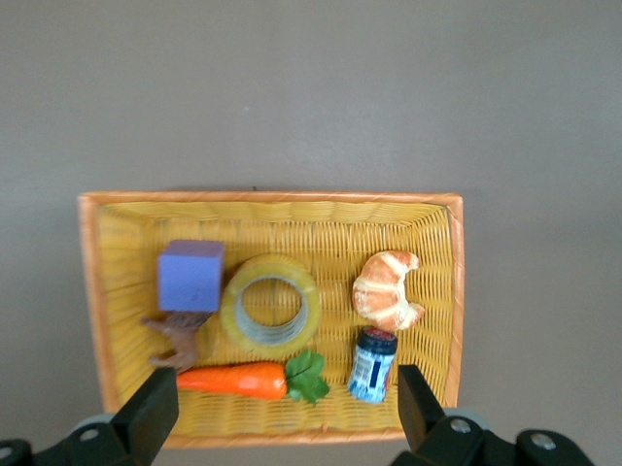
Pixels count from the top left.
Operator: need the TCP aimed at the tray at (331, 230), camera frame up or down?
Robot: Up.
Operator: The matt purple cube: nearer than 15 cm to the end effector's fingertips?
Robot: No.
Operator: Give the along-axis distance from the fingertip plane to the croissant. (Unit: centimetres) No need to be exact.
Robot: 26 cm.
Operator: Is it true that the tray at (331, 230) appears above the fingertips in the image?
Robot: Yes.
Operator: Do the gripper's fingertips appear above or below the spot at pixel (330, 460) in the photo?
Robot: Above.
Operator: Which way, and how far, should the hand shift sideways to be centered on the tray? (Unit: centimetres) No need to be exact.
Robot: Right: 4 cm.
